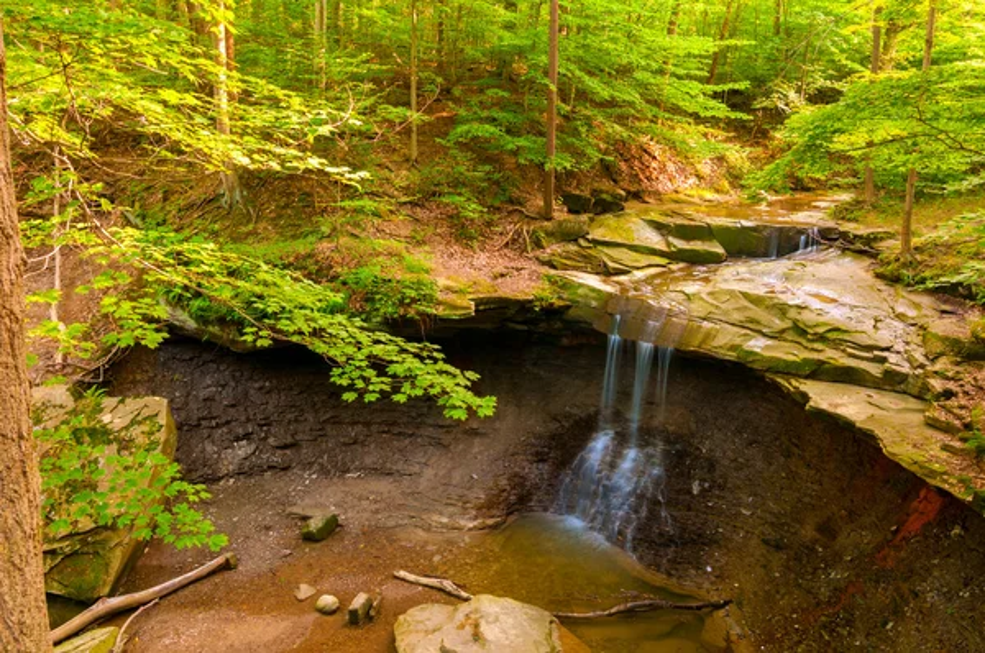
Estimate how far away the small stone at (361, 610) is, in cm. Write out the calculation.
Edge pixels: (367, 592), (351, 624)
Real size ≈ 43.0 cm
Size in the image = √((367 − 351)² + (624 − 592)²) = 36 px
Focal length ≈ 510 px
Depth = focal length × real size ÷ size in the image = 510 × 43.0 ÷ 36 = 609.2 cm
